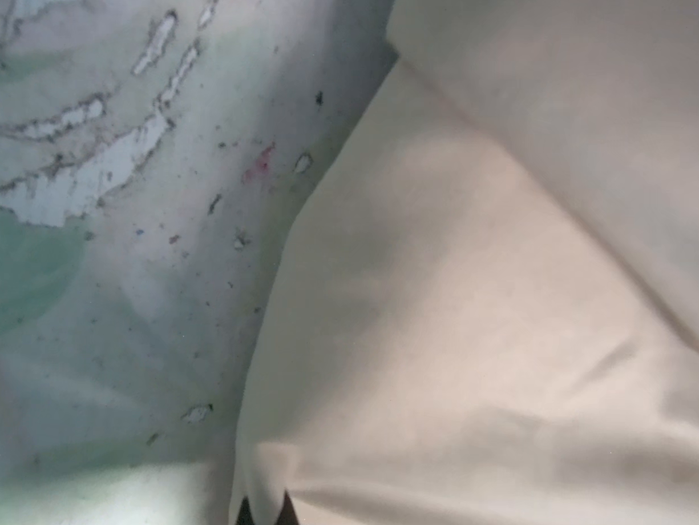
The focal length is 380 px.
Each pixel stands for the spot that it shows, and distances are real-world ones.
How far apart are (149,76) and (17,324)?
5.4 centimetres

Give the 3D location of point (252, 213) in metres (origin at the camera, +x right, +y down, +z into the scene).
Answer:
(-0.023, -0.010, 0.087)

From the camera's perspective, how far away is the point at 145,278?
0.08 metres

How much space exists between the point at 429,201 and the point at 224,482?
0.09 metres

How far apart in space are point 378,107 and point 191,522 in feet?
0.38

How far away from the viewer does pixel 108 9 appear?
2.47 inches

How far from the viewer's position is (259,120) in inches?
3.23

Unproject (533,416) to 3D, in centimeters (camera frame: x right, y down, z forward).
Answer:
(4.1, 3.3, 9.8)

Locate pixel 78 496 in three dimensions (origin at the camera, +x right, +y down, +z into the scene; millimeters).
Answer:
(-69, 56, 83)

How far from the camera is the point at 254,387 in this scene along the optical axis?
8.9 centimetres

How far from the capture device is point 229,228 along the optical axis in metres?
0.09

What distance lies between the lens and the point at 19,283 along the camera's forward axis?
2.55 inches

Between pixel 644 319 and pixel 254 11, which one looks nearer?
pixel 254 11

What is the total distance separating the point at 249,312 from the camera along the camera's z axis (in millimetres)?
94

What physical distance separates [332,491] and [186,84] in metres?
0.10

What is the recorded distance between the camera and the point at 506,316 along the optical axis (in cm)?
8.8

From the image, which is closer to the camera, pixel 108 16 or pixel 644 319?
pixel 108 16

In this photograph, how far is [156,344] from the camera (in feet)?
0.27

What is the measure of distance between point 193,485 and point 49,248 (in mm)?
72

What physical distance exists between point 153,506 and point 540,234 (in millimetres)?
113
